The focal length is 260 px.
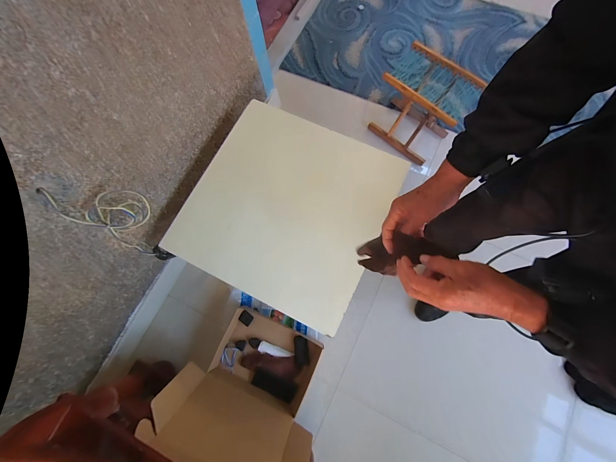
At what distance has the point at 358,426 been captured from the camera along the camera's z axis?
979mm

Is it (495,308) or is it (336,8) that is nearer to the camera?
(495,308)

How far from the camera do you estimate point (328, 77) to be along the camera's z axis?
4.400 feet

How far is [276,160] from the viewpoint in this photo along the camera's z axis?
87.8 centimetres

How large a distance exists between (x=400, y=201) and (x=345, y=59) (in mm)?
1245

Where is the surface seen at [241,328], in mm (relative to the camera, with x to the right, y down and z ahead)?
(-262, 380, 1033)

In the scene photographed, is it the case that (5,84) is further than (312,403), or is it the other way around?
(312,403)

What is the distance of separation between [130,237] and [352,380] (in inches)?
37.46

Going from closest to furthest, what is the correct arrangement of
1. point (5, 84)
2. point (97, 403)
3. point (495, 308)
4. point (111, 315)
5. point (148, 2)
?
point (495, 308), point (5, 84), point (148, 2), point (97, 403), point (111, 315)

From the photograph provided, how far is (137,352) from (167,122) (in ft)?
2.936

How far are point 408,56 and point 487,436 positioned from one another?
1.702 metres

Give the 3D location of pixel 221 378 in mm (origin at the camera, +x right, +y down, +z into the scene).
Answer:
(-317, 543, 972)

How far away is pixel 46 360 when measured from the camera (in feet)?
2.396

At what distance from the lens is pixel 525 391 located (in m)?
1.065

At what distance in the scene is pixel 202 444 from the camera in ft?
2.393

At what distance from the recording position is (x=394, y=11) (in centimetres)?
142.0

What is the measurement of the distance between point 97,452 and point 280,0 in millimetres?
2136

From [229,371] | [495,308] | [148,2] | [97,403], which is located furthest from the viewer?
[229,371]

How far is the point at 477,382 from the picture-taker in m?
1.107

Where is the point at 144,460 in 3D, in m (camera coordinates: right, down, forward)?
(-0.372, 0.524, 0.602)

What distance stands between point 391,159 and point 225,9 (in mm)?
668

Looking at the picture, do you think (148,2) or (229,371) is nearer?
(148,2)

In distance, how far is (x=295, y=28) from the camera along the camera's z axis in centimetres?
139.9
